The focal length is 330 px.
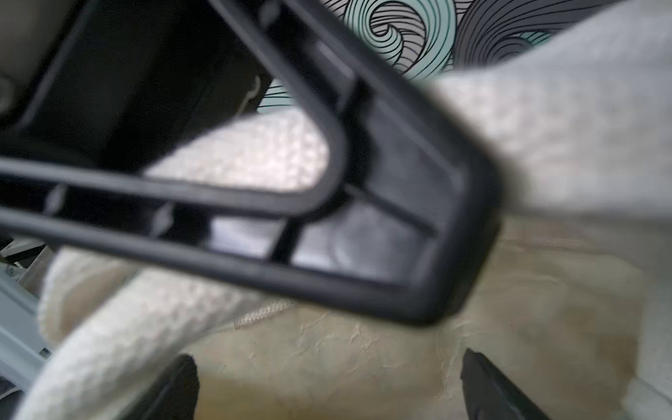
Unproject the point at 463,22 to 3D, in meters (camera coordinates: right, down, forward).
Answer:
(0.190, -0.264, 0.484)

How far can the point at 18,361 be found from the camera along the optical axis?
27.4 centimetres

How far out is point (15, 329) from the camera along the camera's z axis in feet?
0.90

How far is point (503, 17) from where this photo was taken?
48.3 centimetres

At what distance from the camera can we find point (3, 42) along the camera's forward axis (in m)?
0.05

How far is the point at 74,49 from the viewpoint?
0.161 feet

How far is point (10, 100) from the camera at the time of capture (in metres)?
0.05

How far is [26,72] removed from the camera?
4.8 cm

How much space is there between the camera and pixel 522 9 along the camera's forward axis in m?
0.48

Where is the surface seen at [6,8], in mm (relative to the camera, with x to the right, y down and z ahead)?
(-48, -27, 44)

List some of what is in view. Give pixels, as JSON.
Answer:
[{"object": "handle", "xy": [606, 121]}]
